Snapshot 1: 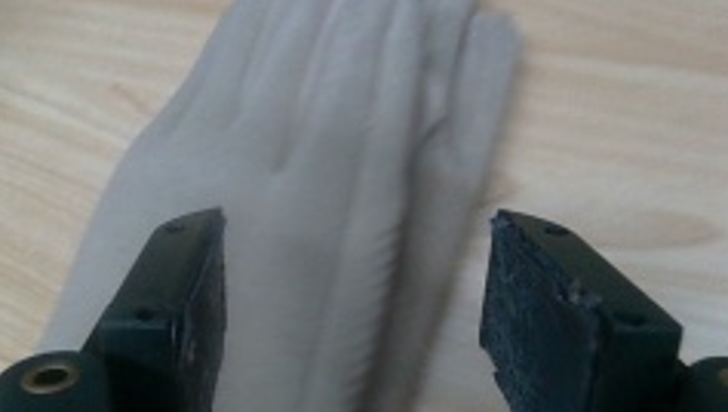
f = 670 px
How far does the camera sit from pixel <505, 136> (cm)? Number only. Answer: 20.2
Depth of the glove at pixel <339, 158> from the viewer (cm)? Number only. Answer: 18.9
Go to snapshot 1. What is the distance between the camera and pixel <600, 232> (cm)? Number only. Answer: 18.3
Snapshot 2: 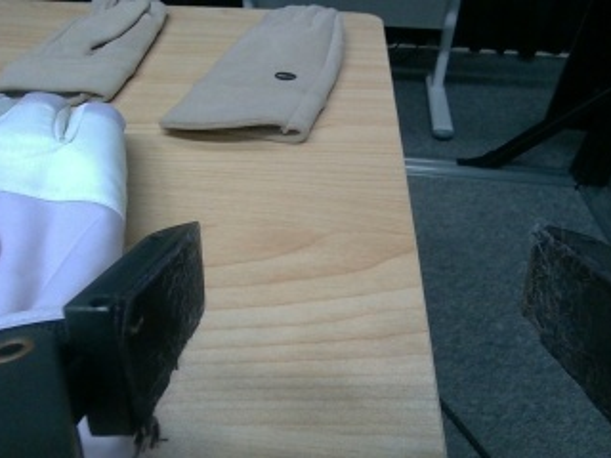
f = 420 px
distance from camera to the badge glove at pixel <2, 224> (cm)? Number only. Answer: 14.1
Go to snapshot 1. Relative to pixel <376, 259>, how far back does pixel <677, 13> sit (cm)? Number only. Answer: 4.4
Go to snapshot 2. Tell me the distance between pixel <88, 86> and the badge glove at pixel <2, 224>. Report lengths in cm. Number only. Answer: 17.0
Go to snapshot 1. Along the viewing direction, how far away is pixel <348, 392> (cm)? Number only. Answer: 16.0
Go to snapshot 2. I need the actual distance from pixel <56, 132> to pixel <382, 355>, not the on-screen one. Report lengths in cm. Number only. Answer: 16.1
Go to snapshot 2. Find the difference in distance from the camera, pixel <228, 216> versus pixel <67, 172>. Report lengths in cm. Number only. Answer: 2.7
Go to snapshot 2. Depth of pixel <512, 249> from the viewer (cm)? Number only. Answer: 104.6
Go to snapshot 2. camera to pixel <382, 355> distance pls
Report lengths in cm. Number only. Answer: 13.7
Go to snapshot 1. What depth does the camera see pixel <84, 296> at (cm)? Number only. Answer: 18.5
